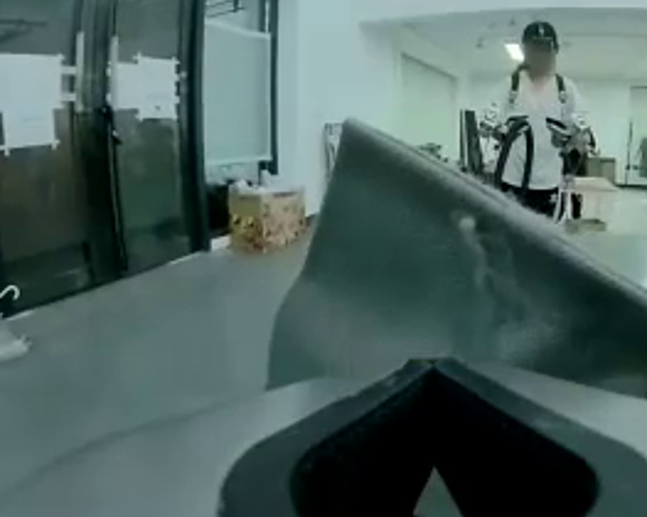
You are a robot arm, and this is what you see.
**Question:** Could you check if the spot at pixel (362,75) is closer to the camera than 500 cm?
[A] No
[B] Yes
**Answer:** B

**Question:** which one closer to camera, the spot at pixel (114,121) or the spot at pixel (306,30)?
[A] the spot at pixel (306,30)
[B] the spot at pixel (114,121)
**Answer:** B

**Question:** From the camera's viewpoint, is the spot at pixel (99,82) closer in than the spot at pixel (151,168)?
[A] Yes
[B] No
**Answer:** A

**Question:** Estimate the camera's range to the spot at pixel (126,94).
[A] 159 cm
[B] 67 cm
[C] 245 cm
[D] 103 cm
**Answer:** C

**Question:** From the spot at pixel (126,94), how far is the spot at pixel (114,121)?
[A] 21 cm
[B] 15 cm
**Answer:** A

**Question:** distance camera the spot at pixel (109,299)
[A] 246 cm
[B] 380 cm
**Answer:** A

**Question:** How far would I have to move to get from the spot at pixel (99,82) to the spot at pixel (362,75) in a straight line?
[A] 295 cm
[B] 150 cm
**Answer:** A

